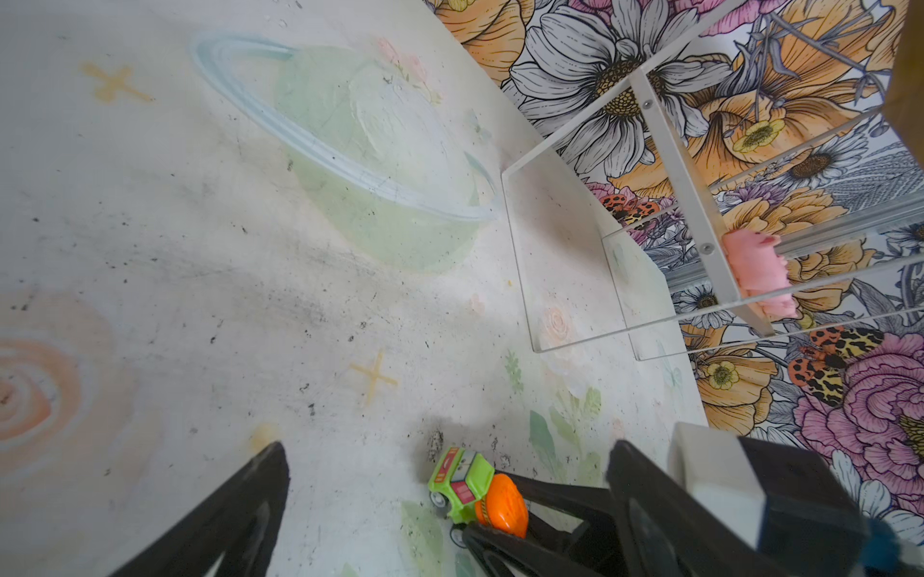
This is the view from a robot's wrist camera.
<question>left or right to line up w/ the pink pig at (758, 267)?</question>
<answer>Right.</answer>
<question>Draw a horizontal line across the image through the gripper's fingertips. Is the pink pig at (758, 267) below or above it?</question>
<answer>Above.</answer>
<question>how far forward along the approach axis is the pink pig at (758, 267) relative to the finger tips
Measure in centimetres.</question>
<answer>14.4 centimetres.</answer>
